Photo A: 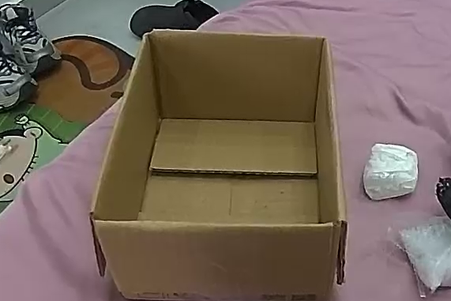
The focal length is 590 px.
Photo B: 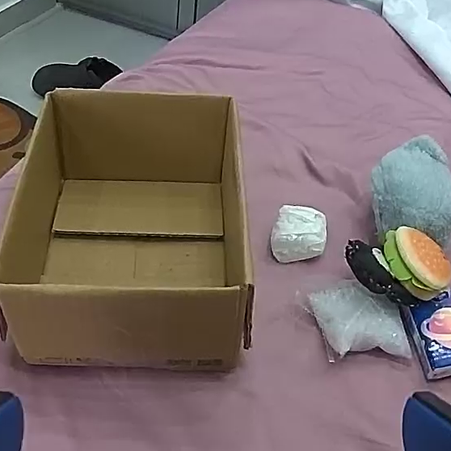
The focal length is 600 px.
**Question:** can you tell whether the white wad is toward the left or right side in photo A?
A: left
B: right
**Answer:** B

